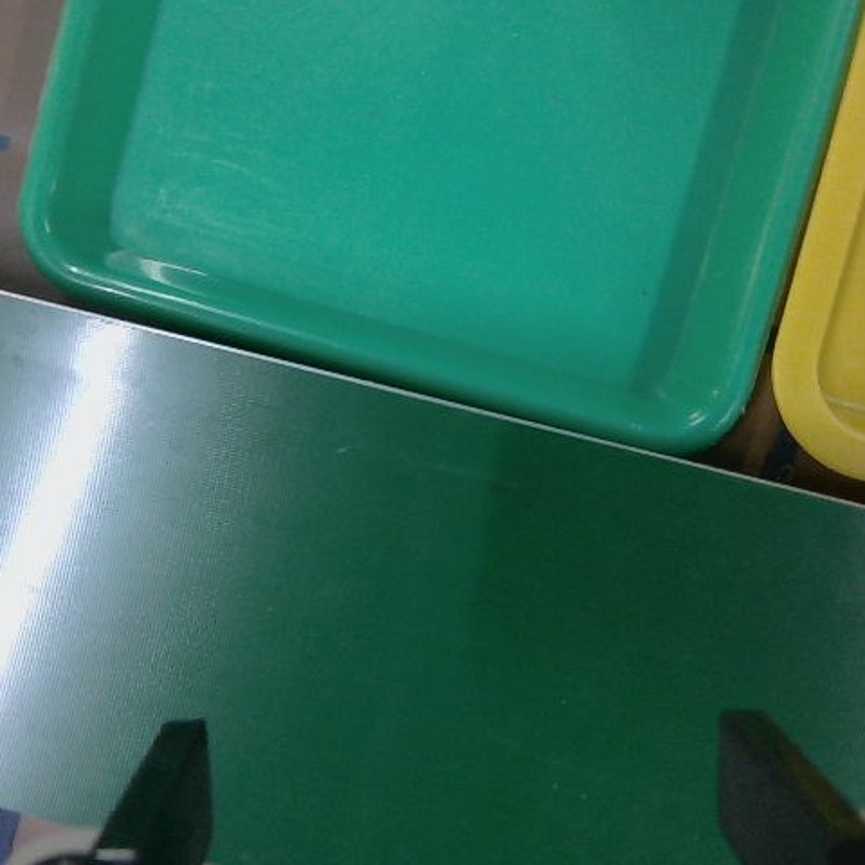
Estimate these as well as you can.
Prompt: Measure the gap from the fingertips to the green tray seen at (507, 206).
[1] 34.4cm
[2] 11.3cm
[3] 19.7cm
[4] 6.5cm
Response: 3

